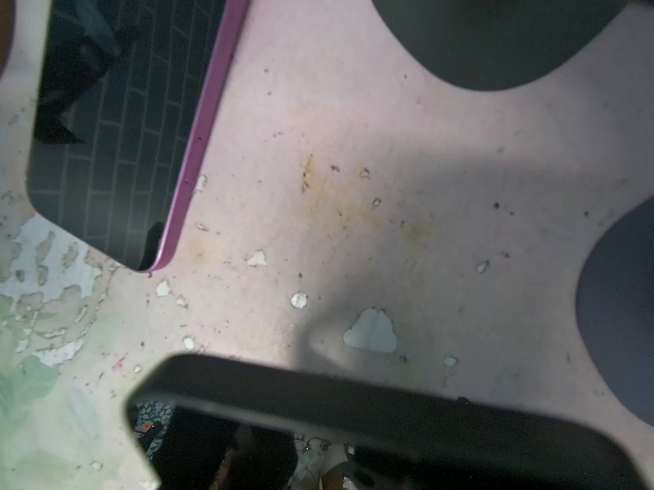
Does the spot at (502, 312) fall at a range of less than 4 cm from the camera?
no
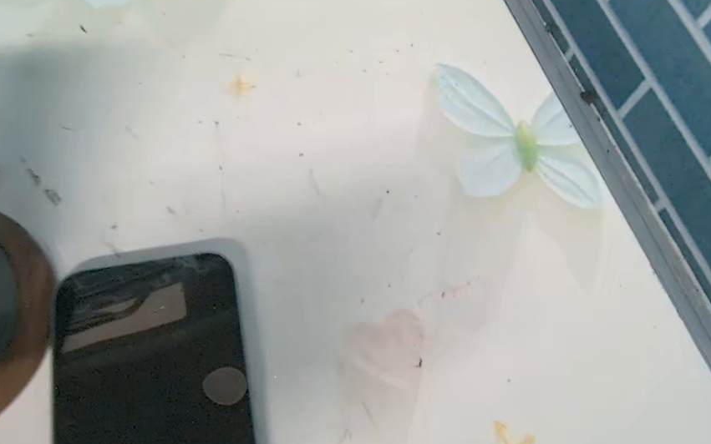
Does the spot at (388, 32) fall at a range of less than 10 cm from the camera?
no
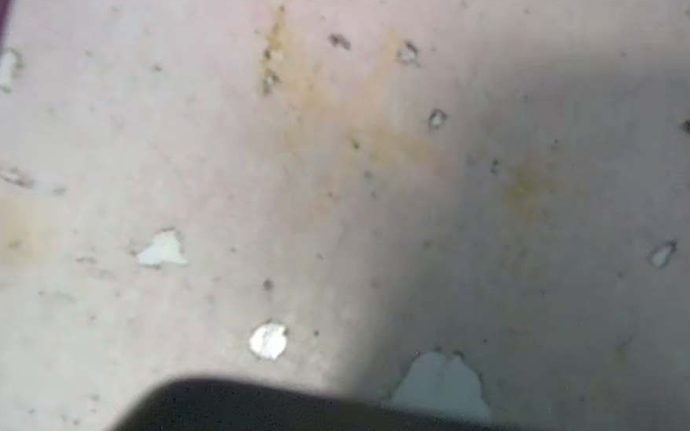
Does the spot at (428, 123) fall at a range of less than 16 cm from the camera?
yes
